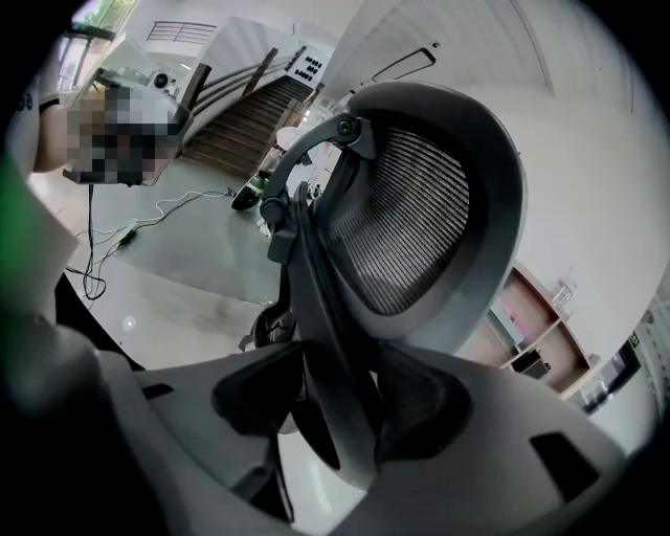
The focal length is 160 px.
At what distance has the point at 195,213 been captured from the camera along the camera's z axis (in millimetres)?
1053

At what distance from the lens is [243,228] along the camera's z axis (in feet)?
4.053

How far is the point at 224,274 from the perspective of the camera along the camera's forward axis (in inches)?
35.17

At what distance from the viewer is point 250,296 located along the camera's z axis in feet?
2.963

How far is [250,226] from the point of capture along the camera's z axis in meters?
1.300

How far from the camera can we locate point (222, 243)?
103.0 cm

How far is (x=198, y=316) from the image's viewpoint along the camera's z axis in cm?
73.3

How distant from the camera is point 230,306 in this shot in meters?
0.845
